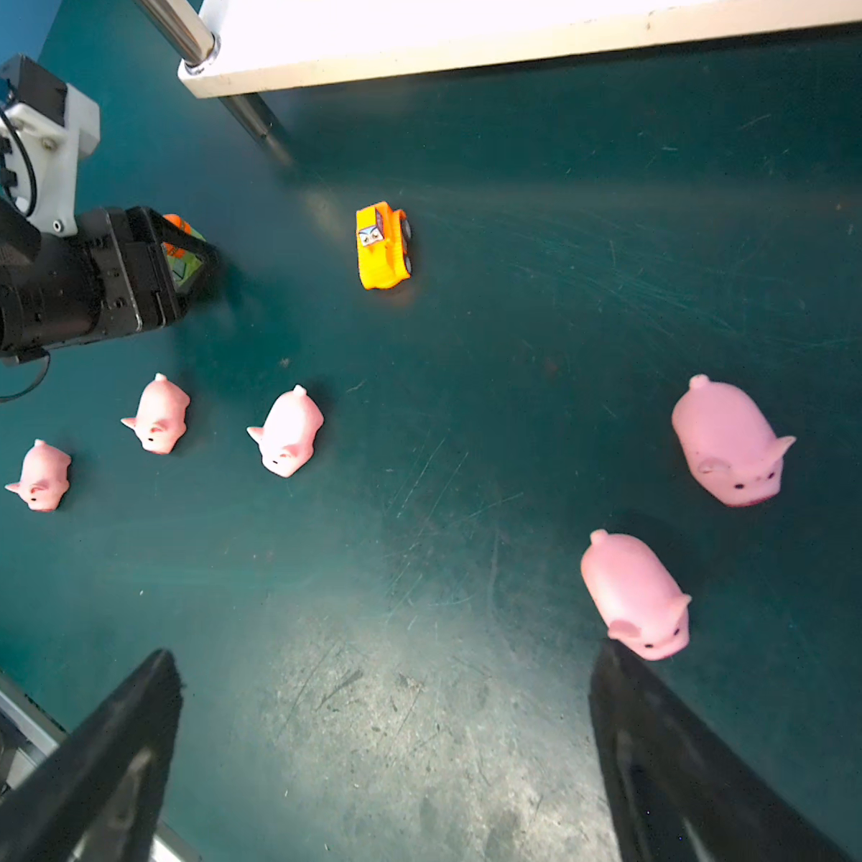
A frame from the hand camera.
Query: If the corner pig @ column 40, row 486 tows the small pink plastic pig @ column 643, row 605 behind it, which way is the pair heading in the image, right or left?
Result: left
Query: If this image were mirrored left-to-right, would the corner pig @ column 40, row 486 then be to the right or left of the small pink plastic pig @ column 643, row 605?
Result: right
